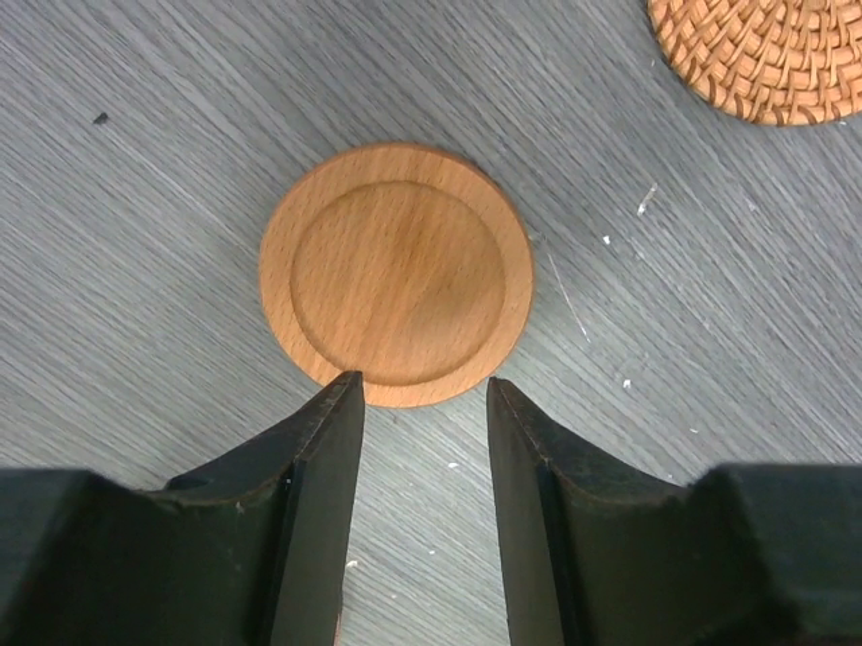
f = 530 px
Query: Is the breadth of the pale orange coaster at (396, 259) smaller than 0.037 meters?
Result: nope
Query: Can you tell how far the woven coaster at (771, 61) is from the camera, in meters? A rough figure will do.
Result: 0.15 meters, roughly.
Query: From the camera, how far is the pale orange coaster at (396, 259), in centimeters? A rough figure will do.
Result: Roughly 17 centimeters from the viewpoint.
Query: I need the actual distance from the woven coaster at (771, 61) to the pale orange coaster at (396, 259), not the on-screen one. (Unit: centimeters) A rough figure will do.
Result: About 12 centimeters apart.
